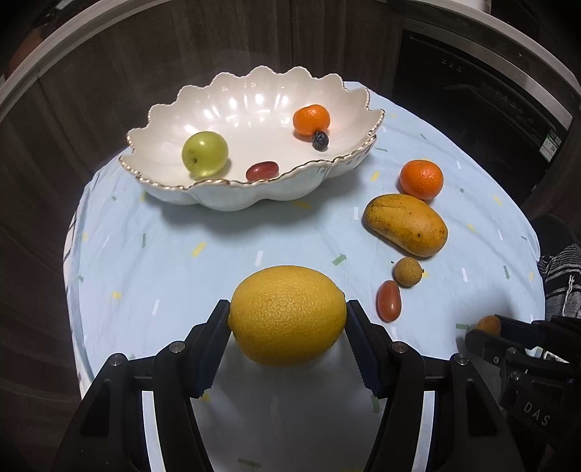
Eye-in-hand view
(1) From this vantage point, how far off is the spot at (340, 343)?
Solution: I'd estimate 5 inches.
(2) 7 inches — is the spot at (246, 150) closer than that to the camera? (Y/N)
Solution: N.
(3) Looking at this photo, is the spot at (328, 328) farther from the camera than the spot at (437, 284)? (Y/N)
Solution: N.
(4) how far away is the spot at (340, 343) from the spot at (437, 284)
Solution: Roughly 4 inches in a straight line.
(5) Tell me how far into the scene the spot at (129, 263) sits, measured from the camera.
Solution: Somewhere near 7 inches.
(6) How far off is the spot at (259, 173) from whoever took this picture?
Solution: Close to 8 inches.
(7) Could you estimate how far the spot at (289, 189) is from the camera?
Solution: It's 6 inches away.
